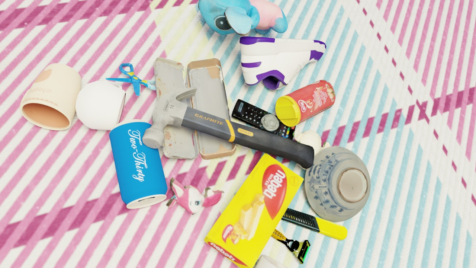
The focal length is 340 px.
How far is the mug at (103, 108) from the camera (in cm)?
64.4
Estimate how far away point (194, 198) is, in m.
0.59
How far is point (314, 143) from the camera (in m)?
0.68
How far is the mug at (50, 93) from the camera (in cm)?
63.1
